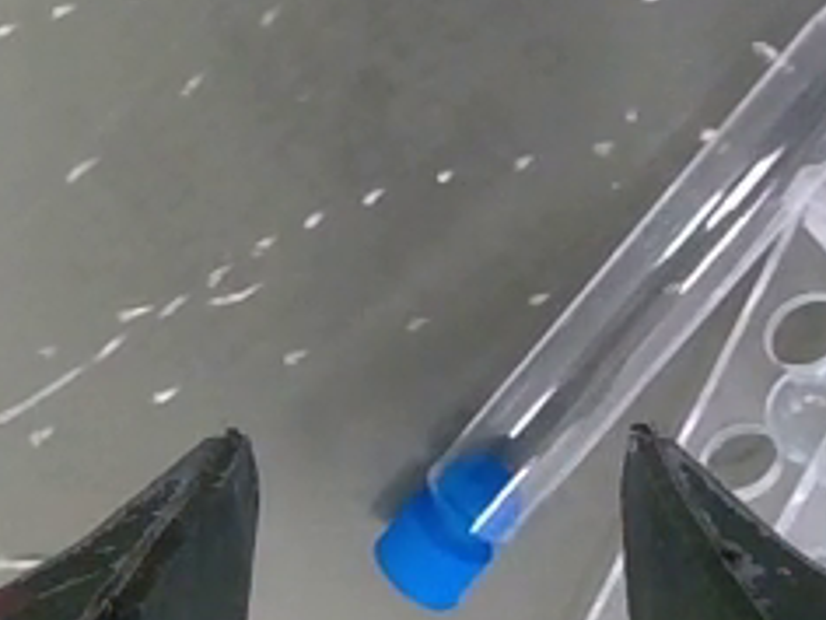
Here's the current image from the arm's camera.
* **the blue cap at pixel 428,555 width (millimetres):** 12
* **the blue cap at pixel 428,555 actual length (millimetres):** 20
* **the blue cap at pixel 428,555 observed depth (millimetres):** 166
